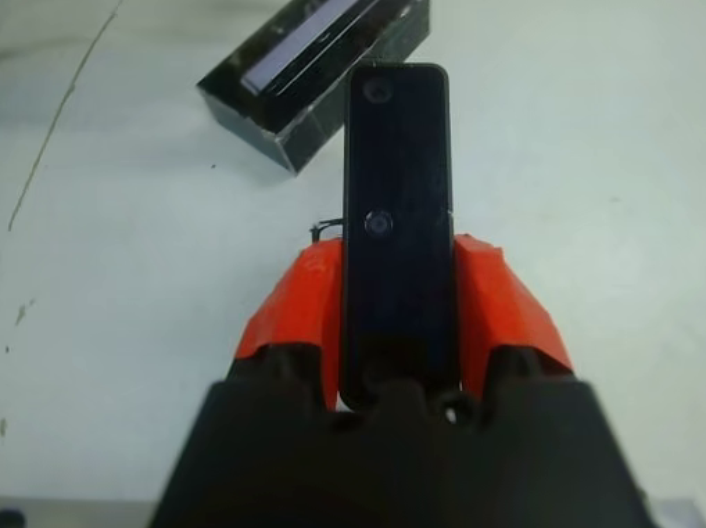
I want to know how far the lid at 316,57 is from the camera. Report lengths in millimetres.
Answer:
189 mm
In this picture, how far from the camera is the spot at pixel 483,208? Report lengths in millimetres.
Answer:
178 mm
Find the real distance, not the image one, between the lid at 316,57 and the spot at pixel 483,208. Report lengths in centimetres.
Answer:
9.9 cm
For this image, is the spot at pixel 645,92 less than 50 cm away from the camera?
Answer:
yes
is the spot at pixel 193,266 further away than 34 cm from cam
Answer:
no
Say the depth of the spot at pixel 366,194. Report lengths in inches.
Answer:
4.3 in
